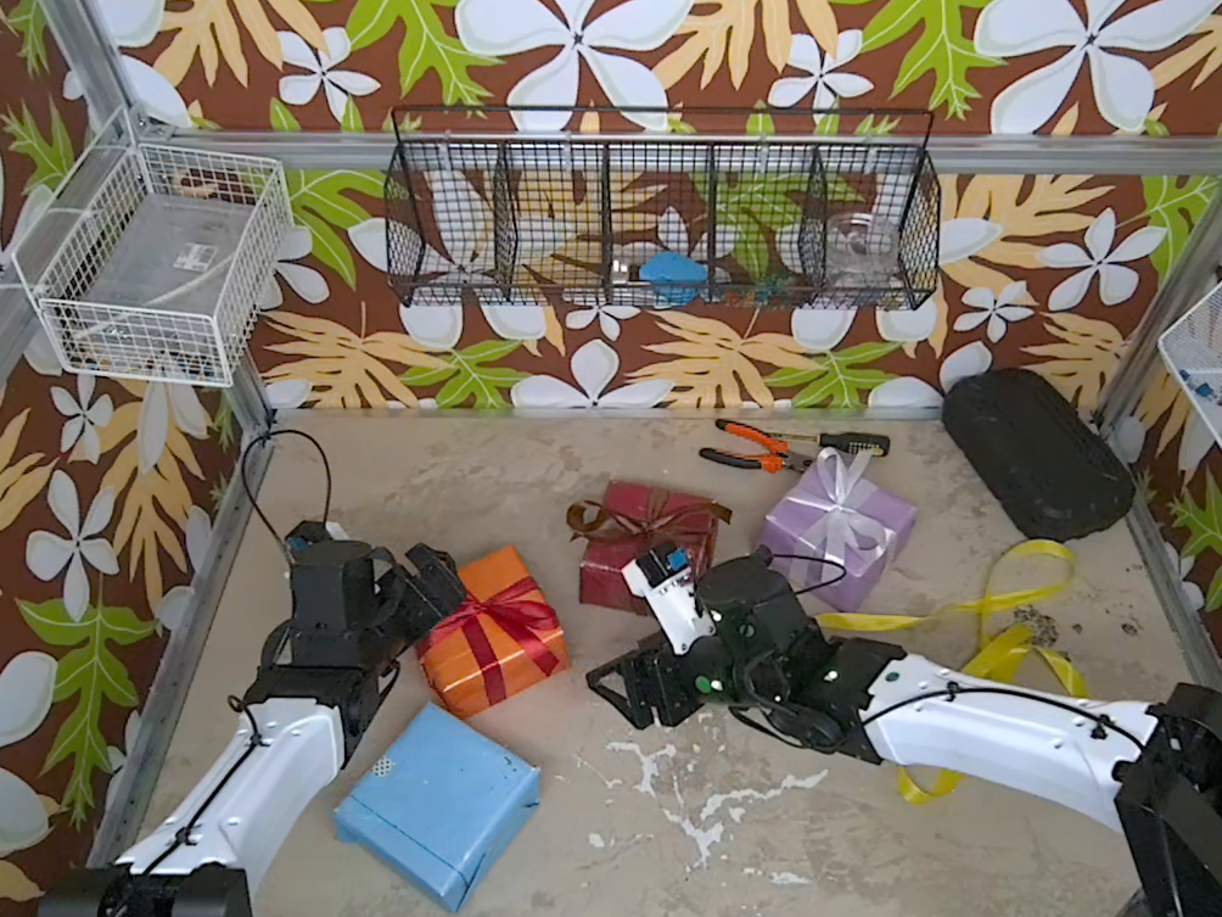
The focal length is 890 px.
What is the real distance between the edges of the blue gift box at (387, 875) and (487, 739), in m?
0.144
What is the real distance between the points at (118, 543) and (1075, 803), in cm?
93.1
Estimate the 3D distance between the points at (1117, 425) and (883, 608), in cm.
50.1
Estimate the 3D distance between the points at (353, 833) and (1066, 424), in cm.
95.9
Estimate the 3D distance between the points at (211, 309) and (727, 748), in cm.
64.7
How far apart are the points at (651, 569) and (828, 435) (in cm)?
51.9
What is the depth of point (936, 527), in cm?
111.2
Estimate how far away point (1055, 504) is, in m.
1.054
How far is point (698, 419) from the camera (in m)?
1.244
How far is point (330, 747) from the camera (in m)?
0.605
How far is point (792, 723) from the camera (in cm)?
65.3
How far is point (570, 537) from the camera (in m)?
1.025
